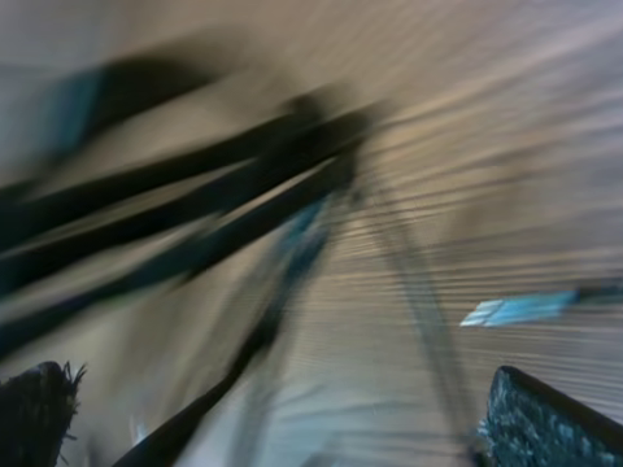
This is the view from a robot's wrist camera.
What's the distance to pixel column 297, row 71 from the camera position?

It's 288 mm away.

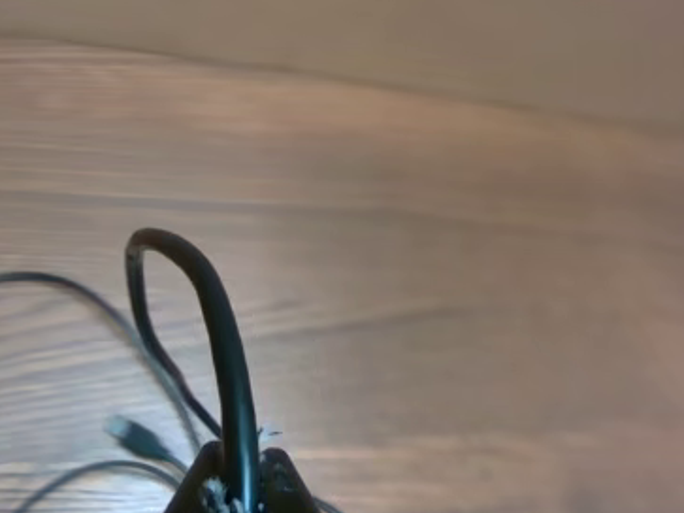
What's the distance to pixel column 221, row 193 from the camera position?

It's 534 mm away.

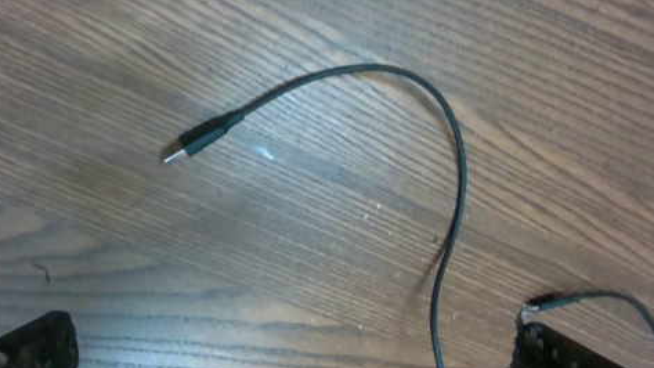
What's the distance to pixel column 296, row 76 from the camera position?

It's 264 mm away.

